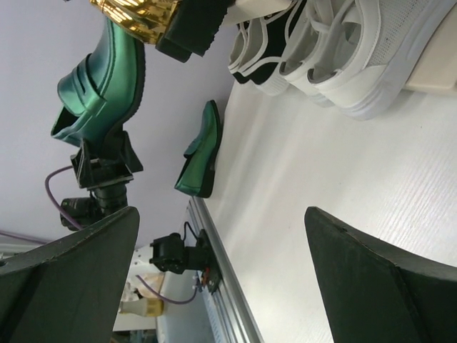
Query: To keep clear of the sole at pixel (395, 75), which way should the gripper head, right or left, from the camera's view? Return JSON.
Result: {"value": "left"}
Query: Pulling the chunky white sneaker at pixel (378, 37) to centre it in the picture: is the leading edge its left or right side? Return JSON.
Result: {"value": "left"}
